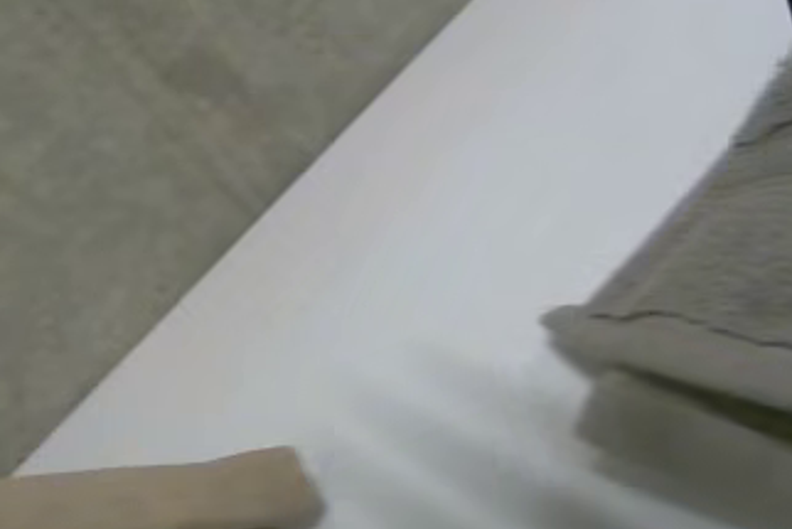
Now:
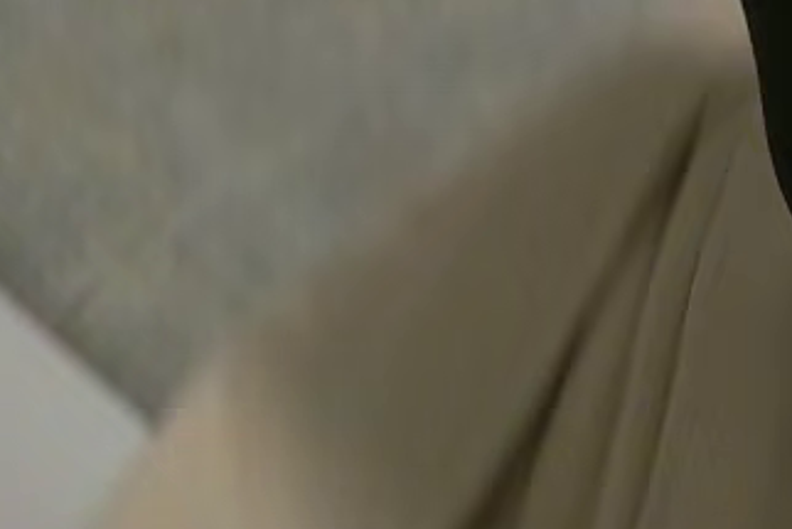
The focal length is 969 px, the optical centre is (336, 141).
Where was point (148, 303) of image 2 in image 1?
out of view
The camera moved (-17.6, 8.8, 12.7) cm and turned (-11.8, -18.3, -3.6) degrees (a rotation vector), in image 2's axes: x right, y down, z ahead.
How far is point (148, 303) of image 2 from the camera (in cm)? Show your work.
In image 1: out of view, so can't triangulate
Depth by eye: about 55.6 cm
